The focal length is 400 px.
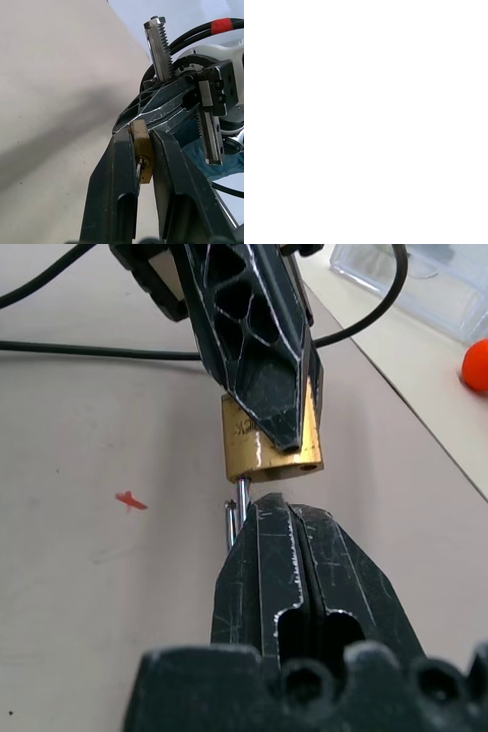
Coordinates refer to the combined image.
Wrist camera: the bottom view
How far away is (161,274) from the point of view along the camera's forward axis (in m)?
0.13

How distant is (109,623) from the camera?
0.16 meters

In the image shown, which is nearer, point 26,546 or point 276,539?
point 276,539

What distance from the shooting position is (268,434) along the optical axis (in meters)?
0.10

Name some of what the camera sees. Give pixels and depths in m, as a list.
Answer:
- brass padlock (264, 448): 0.102 m

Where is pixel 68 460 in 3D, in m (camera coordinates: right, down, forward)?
(-0.088, -0.014, 0.204)

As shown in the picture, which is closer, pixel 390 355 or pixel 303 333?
pixel 303 333

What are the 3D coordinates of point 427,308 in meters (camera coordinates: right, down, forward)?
(0.179, -0.175, 0.382)

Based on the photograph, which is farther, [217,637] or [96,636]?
[96,636]

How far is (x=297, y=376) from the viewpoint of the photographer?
98mm

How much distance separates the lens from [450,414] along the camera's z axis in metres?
0.32

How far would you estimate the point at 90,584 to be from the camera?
0.17 metres

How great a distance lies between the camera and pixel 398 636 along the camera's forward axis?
2.33 inches

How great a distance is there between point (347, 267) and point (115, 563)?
0.37 m

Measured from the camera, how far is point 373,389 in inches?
12.44

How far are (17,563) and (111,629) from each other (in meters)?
0.05

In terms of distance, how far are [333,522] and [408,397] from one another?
0.27 meters

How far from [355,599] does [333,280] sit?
0.42m
